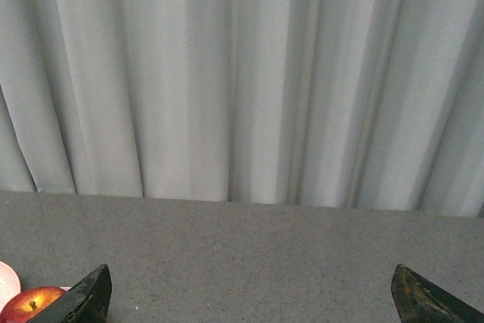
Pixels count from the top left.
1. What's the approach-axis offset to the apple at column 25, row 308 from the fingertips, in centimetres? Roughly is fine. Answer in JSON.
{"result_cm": 16}
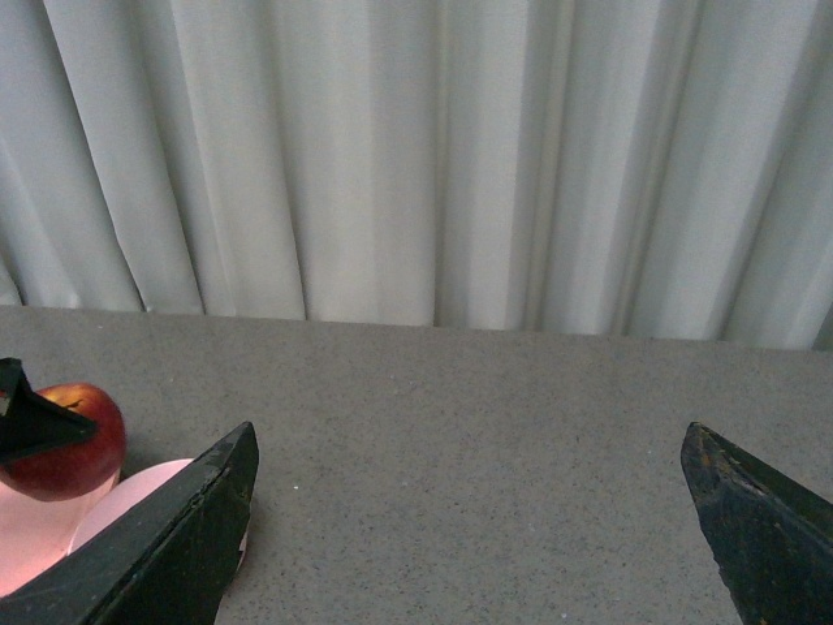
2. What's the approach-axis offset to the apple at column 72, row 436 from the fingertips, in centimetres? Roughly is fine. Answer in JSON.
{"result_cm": 17}
